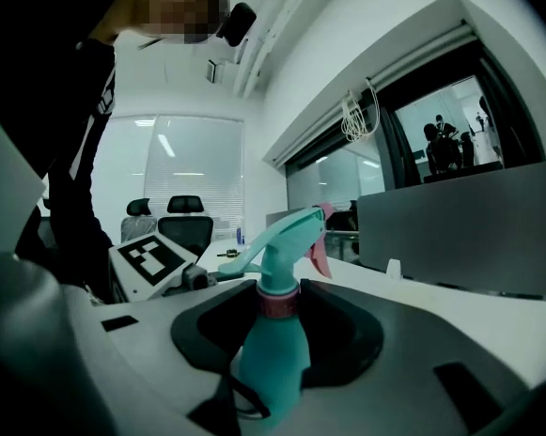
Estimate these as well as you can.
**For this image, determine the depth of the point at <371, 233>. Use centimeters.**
around 38.9 cm

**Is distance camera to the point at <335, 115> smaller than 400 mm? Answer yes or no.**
no

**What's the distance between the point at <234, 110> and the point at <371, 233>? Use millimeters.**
around 2142 mm

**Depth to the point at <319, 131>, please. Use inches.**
around 40.2 in

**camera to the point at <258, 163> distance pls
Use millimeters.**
around 1779 mm

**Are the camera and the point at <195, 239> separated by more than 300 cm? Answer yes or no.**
no

